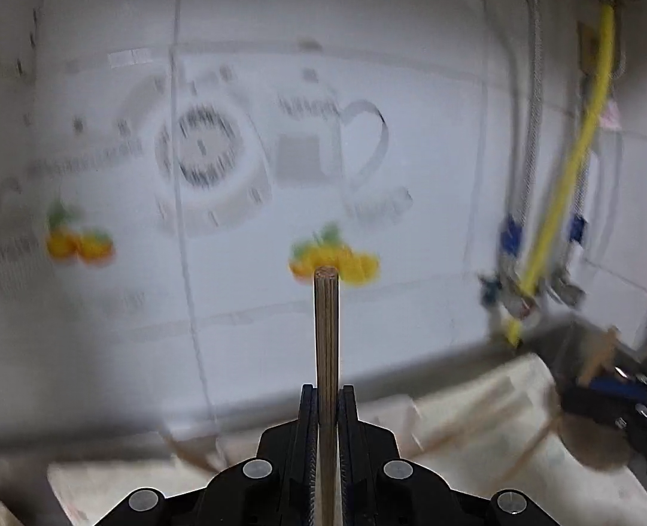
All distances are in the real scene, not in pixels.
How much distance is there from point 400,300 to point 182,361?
25.1 centimetres

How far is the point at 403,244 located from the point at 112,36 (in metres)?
0.352

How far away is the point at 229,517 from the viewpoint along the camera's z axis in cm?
5.7

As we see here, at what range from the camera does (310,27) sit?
0.924ft

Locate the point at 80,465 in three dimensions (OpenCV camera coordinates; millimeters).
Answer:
(-259, 203, 281)

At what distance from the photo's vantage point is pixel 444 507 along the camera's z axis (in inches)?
2.37

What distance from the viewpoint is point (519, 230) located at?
1.353 feet

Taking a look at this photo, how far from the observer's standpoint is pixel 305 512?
0.065 metres

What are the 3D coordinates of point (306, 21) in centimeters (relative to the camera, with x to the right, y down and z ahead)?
(-1.5, -21.7, 27.9)

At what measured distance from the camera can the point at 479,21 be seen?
0.335 m

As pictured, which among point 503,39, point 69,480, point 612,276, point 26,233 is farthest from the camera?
point 612,276

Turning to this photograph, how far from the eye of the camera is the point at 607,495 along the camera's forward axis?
31.8cm

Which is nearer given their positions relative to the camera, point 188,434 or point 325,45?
point 325,45

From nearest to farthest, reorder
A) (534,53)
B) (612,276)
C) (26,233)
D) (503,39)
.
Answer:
1. (26,233)
2. (534,53)
3. (503,39)
4. (612,276)

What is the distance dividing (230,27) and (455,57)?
0.776 feet

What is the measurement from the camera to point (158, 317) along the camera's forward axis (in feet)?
1.042

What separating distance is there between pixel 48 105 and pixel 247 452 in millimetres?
353

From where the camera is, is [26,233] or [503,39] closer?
[26,233]

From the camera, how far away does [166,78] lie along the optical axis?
9.99 inches

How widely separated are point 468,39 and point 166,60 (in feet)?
1.033

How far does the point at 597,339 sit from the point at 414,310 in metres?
0.406

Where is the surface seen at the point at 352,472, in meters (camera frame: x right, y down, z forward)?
(0.007, 0.049, 0.077)
